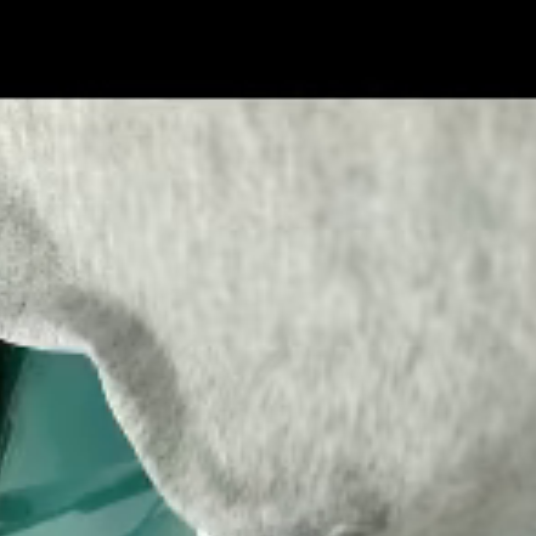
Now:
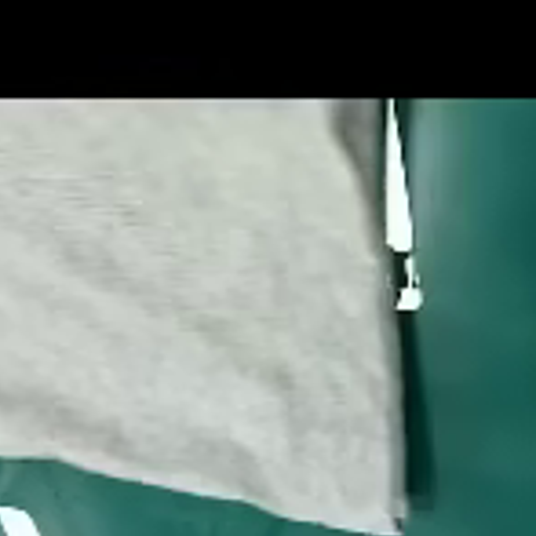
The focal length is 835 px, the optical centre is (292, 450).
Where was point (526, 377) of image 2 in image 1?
out of view
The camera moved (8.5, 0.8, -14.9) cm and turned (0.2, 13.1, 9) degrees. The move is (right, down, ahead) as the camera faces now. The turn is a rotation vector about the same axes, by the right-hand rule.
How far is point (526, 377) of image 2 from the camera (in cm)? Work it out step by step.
Same point in image 1: out of view, so can't triangulate
Estimated depth ≈ 22.2 cm
